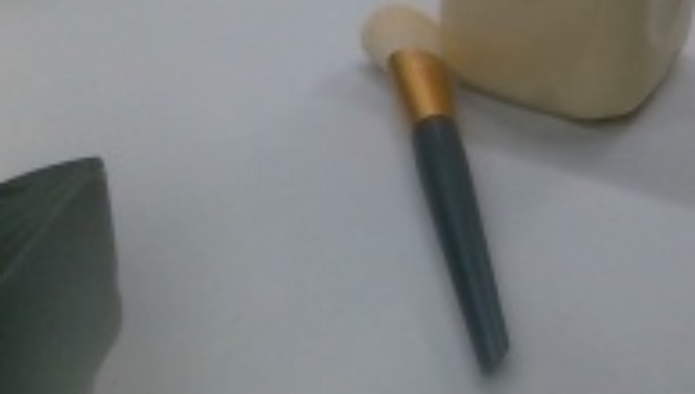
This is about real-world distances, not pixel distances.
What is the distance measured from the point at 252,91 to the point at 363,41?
0.05 meters

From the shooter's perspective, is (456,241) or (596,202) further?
(596,202)

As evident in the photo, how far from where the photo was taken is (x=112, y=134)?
0.991 ft

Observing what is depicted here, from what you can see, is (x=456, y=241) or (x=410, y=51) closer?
(x=456, y=241)

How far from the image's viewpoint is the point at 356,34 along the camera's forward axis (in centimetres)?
34.9

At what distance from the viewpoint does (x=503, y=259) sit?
228 mm

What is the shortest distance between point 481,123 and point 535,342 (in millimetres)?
103

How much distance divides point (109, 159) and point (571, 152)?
16.5 centimetres

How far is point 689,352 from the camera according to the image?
19.5cm

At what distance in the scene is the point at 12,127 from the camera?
314 millimetres

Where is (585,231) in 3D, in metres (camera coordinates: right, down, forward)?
(0.073, 0.010, 0.234)

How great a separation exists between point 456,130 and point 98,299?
0.18 meters

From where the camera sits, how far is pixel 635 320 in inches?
8.07

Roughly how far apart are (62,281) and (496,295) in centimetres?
14.5

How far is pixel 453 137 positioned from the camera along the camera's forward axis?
25.4cm

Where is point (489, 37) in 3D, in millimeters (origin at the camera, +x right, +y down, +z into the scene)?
(51, -57, 273)

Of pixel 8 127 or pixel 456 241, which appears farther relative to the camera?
pixel 8 127

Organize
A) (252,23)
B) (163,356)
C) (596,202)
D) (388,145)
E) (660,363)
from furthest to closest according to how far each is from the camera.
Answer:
(252,23), (388,145), (596,202), (163,356), (660,363)

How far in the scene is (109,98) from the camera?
323 mm

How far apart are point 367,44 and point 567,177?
10.5 cm

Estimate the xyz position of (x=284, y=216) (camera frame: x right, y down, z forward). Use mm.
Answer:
(-19, 6, 254)

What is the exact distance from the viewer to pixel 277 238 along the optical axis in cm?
24.7

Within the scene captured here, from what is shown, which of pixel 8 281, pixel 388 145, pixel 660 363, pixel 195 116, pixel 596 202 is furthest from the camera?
pixel 195 116
